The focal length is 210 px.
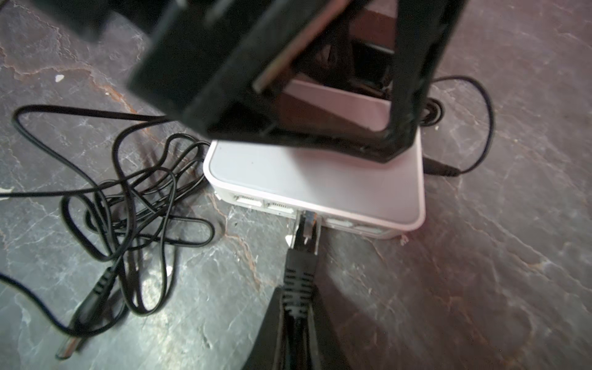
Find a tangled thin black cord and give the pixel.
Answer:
(134, 205)

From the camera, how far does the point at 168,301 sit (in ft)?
0.320

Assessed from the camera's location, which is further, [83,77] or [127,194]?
[83,77]

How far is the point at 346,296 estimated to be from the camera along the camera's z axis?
0.333 feet

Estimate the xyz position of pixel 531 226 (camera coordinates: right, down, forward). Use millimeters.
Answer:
(138, 26, 119)

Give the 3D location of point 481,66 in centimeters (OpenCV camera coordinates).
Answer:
(15.4, -8.7, 16.9)

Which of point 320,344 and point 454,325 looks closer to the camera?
point 320,344

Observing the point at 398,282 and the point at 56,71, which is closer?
the point at 398,282

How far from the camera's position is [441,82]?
16.0 cm

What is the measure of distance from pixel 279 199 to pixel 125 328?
0.289 ft

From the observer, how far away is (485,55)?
6.86 inches

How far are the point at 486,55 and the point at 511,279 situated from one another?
6.64 inches

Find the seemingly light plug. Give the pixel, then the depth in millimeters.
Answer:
(304, 235), 88 millimeters

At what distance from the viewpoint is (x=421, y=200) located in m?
0.093

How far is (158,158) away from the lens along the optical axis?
125 mm

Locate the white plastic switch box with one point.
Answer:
(314, 179)

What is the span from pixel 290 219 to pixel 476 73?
18.5 cm

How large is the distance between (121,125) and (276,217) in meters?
0.114

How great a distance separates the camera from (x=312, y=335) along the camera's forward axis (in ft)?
0.219

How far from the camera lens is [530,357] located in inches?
3.77
